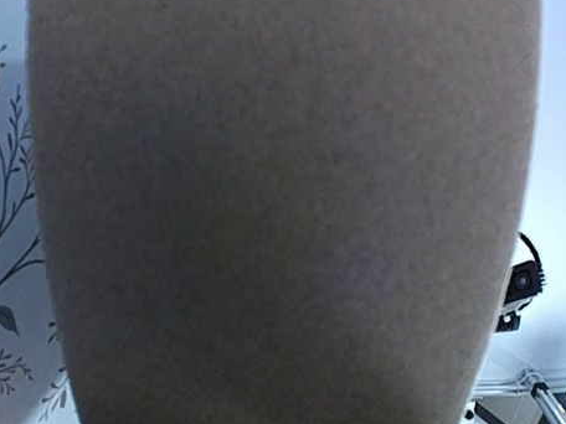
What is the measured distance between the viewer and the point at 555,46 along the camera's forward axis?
0.684m

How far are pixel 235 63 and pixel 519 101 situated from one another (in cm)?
3.4

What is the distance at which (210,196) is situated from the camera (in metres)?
0.049

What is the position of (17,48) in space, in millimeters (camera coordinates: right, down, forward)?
(-104, -65, 136)

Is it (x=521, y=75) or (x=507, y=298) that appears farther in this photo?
(x=507, y=298)

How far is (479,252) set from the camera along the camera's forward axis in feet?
0.164

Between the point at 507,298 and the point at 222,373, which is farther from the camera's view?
the point at 507,298

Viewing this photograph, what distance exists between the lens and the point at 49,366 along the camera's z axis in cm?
17.8

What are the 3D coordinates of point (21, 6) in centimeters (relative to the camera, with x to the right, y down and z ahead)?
(-10.3, -8.2, 13.2)

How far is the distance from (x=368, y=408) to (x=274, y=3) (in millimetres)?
54

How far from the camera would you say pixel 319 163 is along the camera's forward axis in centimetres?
4.7

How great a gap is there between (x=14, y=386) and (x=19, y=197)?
0.083 m

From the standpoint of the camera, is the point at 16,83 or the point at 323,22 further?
the point at 16,83

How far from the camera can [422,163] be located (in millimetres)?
47

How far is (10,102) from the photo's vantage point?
13.8 centimetres

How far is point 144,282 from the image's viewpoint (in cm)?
5.1

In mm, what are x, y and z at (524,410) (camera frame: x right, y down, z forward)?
(1790, 1452, 2538)

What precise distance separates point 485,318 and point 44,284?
0.609 ft

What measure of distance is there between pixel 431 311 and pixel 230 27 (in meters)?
0.043

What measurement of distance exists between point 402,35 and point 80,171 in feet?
0.136

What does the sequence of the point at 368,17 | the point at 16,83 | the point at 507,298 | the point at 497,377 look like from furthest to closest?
the point at 497,377 → the point at 507,298 → the point at 16,83 → the point at 368,17

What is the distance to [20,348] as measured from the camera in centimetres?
15.4

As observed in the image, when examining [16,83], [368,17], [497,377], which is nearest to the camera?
[368,17]
